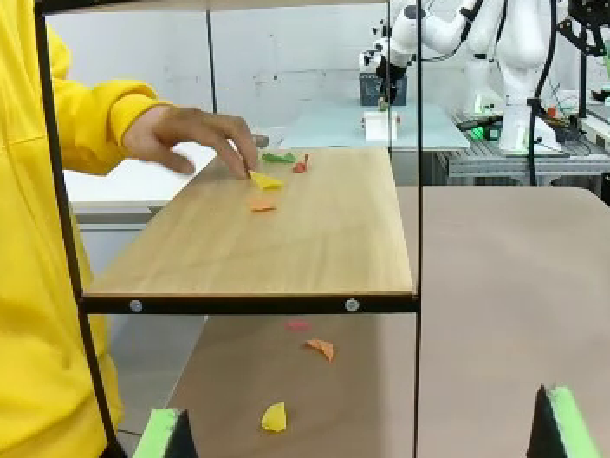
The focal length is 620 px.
(1) Distance from camera to pixel x=432, y=321 minus distance to pixel x=267, y=313: what is it? Report lengths in millimeters. A rough figure will do. Tell me briefly.
Solution: Looks like 285 millimeters.
(2) If you stretched a string from pixel x=595, y=373 straight to pixel x=432, y=321, how long would it be? Report lengths in millimeters. A rough figure will do. Answer in a sentence.
Solution: I'd say 183 millimeters.
(3) Checking: how far is pixel x=595, y=373 from my camera right now? Report lengths in millimeters. A rough figure will do. Answer in a sentence.
Solution: I'd estimate 517 millimeters.
(4) If you measured from the camera, how much farther would pixel x=297, y=415 be than pixel x=558, y=425? Report lengths in millimeters. A rough figure will do. Answer in a sentence.
Solution: Pixel x=297, y=415 is 386 millimeters farther back.
(5) From pixel x=297, y=415, how far is pixel x=267, y=313? Report lengths in millimeters. A rough figure will do. Answer in a sentence.
Solution: They're about 182 millimeters apart.
(6) Is pixel x=501, y=340 at less than 1000 millimeters from the camera? Write 1 for yes and 0 for no.
Solution: 1
(7) What's the depth of pixel x=513, y=368 in this frame? Report lengths in millimeters. A rough figure will do. Tell me briefly.
Solution: Approximately 542 millimeters.
